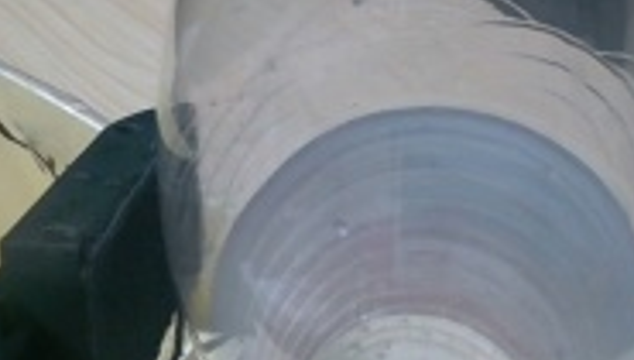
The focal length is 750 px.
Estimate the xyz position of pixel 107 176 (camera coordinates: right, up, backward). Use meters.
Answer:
(-0.022, 0.001, -0.081)

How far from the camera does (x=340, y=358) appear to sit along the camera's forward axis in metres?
0.08

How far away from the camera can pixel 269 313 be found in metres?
0.08

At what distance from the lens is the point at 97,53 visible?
1.662 ft

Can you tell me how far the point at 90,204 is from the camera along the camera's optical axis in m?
0.07

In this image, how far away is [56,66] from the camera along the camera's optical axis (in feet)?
1.64

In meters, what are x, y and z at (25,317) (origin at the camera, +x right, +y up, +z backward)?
(-0.026, -0.012, -0.071)

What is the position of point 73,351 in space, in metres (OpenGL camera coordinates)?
(-0.022, -0.016, -0.072)

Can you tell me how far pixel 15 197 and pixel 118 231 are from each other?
0.28m

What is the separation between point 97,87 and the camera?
1.596ft

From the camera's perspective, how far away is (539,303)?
0.07 metres

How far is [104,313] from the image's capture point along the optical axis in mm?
72

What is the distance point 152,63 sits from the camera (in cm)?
50.0
